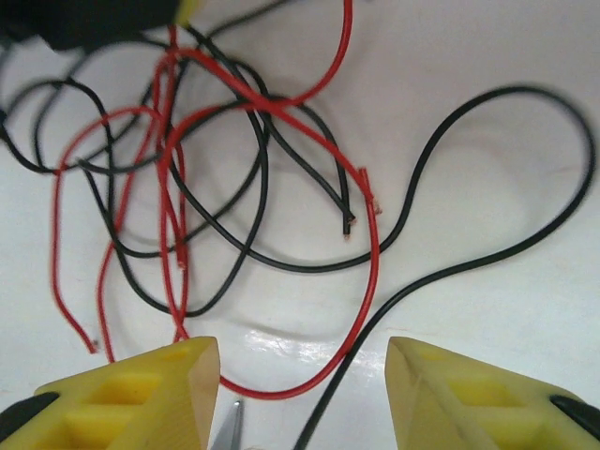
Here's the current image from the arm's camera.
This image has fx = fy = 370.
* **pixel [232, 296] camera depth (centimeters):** 18.5
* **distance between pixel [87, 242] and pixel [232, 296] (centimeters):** 10.1
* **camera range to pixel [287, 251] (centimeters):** 17.3
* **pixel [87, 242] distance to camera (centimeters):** 21.7
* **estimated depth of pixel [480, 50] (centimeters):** 13.9
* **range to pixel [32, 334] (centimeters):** 24.1
